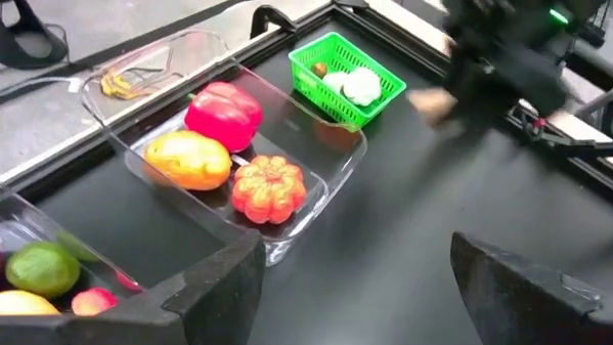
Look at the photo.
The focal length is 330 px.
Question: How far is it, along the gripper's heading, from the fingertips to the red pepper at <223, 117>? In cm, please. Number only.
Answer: 28.3

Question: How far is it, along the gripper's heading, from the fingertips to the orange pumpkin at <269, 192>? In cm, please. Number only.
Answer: 23.0

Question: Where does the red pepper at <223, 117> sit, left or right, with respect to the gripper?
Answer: left

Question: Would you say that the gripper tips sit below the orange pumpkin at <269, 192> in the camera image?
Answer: yes

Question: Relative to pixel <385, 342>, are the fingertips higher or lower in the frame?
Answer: higher

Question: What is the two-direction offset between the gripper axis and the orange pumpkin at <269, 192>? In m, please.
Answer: 0.075 to the left, then 0.069 down

